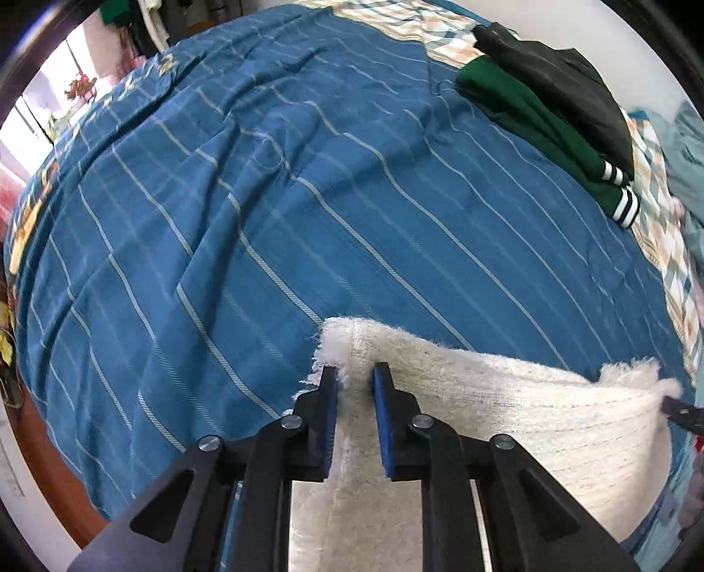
Tell me how far into the scene point (140, 208) sits, measured from the camera. [mm] No need to be exact.
The depth is 213 mm.
Distance between point (339, 283) and point (578, 323) please
[mm] No need to be exact.
Roughly 270 mm in a straight line.
Okay, point (339, 283) versus point (497, 244): which one's closer to the camera?
It looks like point (339, 283) is nearer.
Estimate the depth separation of point (533, 169) relative to point (324, 196). [mm] No need to be exact.
by 63 mm
How far off is point (284, 195) from whoever took this picture? [mm] No need to be exact.
Roughly 224 mm from the viewpoint.
Camera-to-point (578, 323) range? [mm] No need to be exact.
The camera is 227 mm from point (578, 323).
